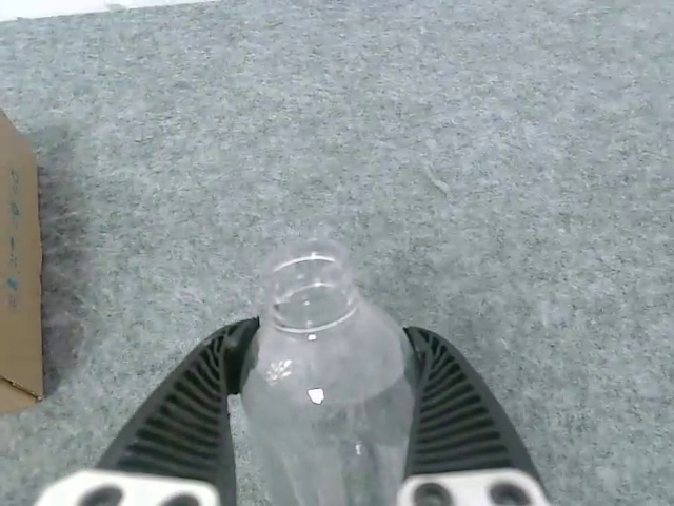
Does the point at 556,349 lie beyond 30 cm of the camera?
no
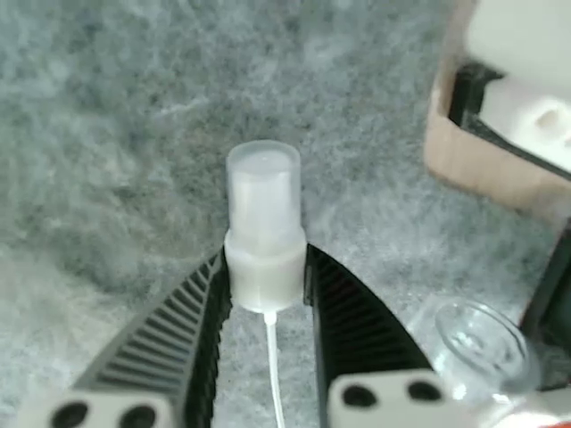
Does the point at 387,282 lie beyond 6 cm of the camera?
yes
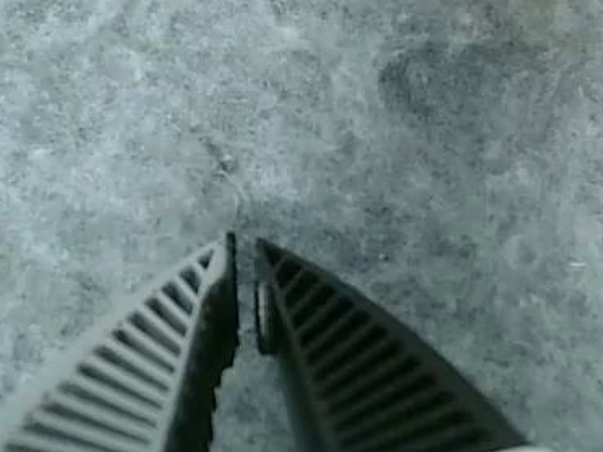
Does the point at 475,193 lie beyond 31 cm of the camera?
no
